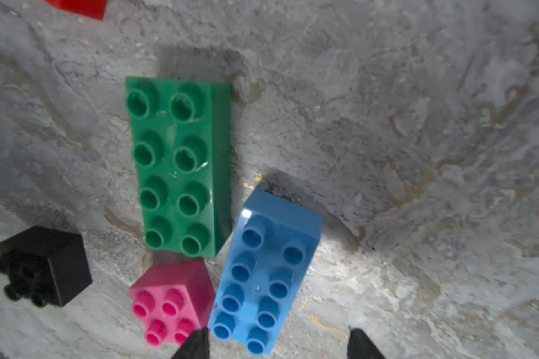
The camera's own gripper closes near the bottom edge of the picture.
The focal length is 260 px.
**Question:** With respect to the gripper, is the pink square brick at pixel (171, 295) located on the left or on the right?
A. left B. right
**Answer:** A. left

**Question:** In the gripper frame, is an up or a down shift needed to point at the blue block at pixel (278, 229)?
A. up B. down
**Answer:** A. up

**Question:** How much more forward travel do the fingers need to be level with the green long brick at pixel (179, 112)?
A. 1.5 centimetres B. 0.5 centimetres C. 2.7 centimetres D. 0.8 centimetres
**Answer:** C. 2.7 centimetres

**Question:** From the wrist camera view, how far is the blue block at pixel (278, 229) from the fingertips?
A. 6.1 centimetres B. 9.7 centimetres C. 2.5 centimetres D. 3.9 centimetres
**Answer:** D. 3.9 centimetres

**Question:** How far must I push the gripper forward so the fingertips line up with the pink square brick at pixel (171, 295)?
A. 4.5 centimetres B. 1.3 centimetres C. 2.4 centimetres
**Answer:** C. 2.4 centimetres

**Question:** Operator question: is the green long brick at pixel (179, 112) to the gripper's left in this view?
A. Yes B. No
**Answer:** A. Yes

